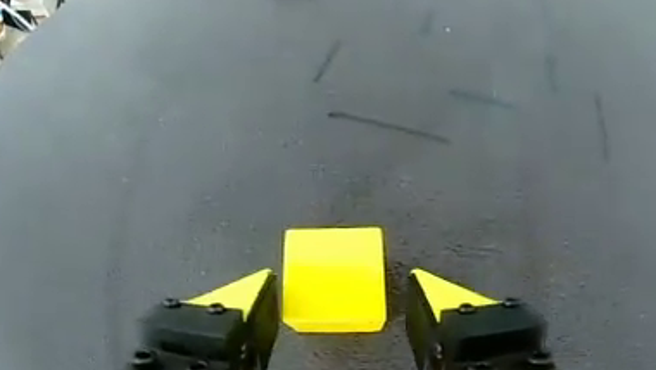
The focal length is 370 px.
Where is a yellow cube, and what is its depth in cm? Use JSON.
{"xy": [334, 267], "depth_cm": 10.3}
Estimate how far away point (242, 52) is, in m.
0.209
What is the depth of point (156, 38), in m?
0.226
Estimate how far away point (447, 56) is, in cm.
20.3
